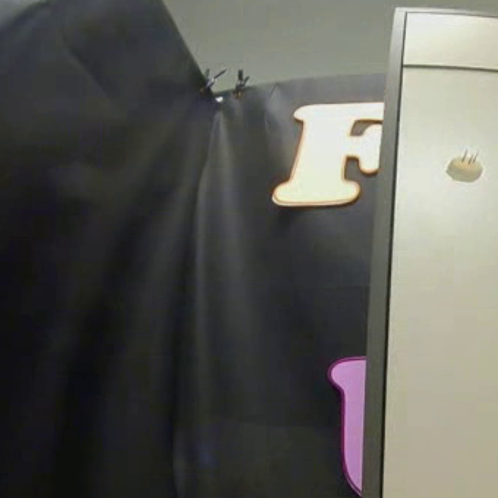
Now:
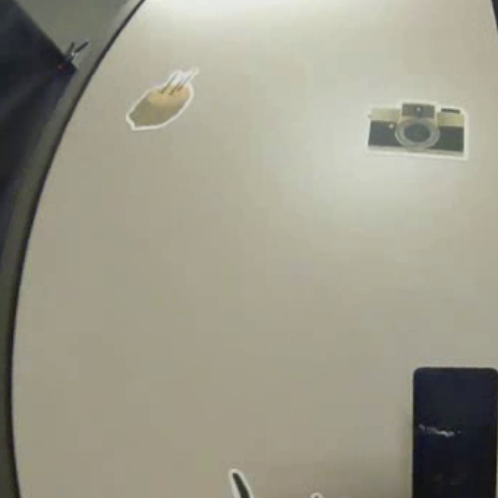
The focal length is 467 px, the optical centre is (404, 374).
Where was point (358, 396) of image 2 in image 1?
out of view
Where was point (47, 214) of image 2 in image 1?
[402, 220]
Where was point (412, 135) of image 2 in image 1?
out of view
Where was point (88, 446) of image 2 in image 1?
[449, 353]
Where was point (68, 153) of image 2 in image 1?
[404, 184]
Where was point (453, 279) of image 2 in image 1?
out of view
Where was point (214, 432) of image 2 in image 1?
out of view
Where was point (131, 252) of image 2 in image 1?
[473, 251]
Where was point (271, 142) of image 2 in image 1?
out of view
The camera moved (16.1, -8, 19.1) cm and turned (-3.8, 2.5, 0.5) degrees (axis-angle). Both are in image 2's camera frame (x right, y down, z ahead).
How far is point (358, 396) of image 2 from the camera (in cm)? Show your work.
Match in image 1: out of view, so can't triangulate
Depth by eye ≈ 18.1 cm
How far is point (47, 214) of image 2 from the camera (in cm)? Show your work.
Match in image 1: (402, 220)
Lens distortion: too large to triangulate
Depth by eye ≈ 17.2 cm
